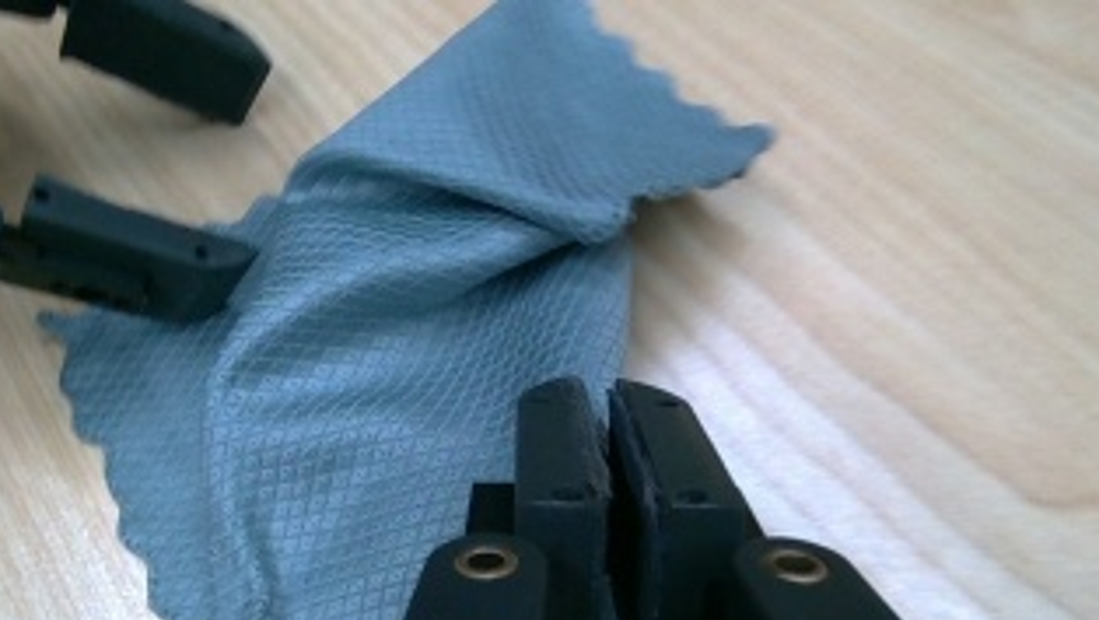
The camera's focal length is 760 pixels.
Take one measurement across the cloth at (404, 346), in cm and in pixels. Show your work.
Actual size ≈ 15.6 cm
Edges: (126, 543), (721, 122)
Size in pixels = √((721 − 126)² + (543 − 122)²) = 729 px
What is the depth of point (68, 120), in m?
0.19
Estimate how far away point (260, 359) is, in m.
0.13
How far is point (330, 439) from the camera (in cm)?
12.7
